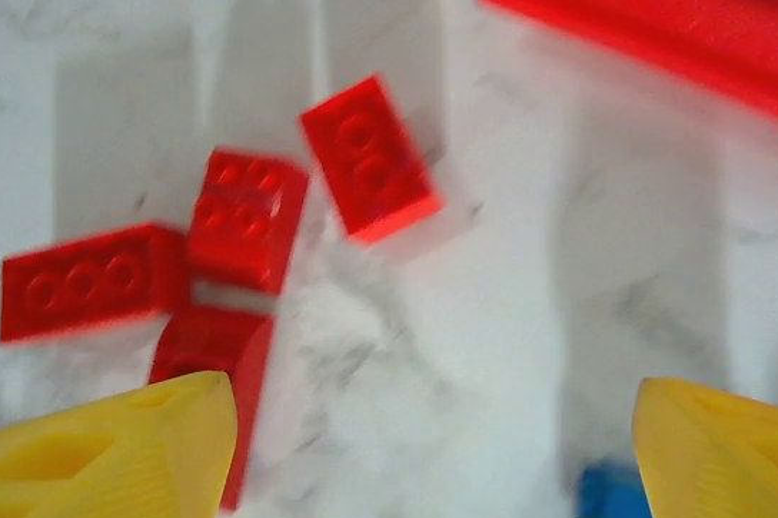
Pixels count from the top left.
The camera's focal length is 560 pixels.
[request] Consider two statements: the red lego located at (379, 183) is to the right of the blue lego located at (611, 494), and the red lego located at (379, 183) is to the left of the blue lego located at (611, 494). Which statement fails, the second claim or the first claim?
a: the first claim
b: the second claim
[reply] a
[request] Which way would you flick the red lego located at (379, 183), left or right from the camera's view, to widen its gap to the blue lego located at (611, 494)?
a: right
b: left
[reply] b
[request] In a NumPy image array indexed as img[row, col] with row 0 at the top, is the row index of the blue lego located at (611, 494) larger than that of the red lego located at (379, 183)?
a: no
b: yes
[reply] b
